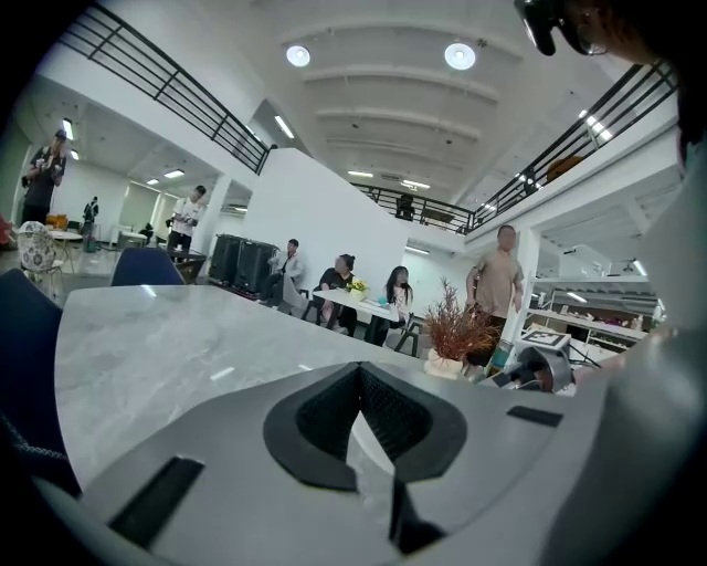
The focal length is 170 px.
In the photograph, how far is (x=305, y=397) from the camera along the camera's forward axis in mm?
63

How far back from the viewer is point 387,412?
74mm

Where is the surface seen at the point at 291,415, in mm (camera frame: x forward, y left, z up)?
(51, 24, -50)

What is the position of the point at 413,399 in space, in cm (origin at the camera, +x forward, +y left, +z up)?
(6.1, -2.5, -5.1)

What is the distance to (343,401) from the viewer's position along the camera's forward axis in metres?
0.085

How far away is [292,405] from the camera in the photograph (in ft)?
0.186

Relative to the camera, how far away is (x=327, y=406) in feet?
0.236

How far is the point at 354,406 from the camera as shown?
95 millimetres

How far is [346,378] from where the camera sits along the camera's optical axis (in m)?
0.091

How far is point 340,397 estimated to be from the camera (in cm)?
8.3

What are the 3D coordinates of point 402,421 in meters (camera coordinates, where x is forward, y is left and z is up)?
(0.063, -0.022, -0.066)

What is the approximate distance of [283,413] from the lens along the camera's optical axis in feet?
0.165
